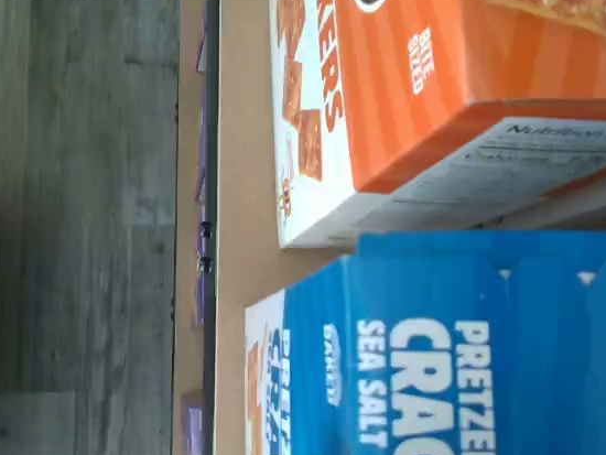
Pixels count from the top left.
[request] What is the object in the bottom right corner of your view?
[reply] A blue box of pretzel crackers
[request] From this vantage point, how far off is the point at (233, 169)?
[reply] That's 13.2 inches.
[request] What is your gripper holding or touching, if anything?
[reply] Nothing that can be seen
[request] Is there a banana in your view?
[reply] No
